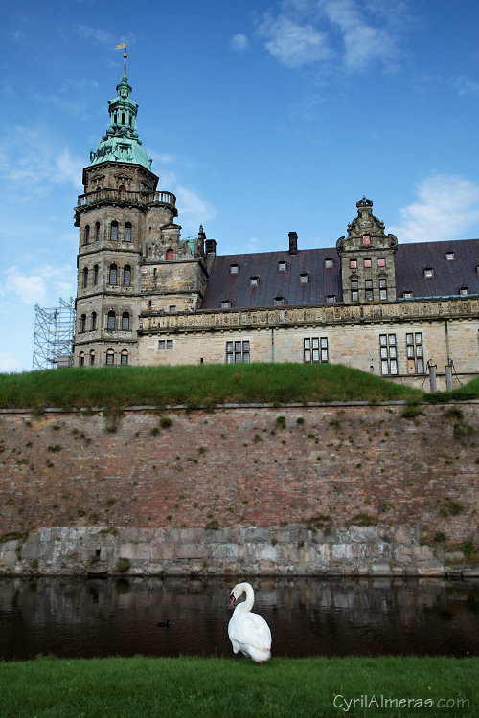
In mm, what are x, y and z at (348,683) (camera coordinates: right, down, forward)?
(1487, 4436, 8109)

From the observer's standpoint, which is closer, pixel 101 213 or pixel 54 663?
pixel 54 663

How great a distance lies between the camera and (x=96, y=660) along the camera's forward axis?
10.0 meters

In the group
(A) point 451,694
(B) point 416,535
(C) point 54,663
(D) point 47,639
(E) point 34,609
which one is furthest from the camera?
(B) point 416,535

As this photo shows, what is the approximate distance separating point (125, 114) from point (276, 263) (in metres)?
16.5

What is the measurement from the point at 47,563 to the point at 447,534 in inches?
569

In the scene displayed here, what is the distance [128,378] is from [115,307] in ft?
43.4

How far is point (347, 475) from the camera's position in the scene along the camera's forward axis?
22547mm

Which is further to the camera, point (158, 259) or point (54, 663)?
point (158, 259)

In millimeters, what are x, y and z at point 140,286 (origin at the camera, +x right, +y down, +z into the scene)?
(-6669, -4865, 39875)

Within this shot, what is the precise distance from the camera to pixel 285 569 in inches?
819

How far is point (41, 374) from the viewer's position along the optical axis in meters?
27.6

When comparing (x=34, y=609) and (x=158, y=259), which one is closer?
(x=34, y=609)

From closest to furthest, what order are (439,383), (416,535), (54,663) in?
(54,663), (416,535), (439,383)

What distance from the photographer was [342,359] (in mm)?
36188

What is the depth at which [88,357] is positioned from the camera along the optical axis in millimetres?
38312

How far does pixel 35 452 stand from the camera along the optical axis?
24203 millimetres

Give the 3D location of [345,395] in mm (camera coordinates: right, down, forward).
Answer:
(4378, 1525, 24516)

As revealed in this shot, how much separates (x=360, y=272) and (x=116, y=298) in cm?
1599

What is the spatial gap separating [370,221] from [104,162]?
18.9 m

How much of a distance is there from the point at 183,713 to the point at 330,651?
16.1ft

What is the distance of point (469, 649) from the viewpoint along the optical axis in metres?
11.2

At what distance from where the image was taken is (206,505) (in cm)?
2231
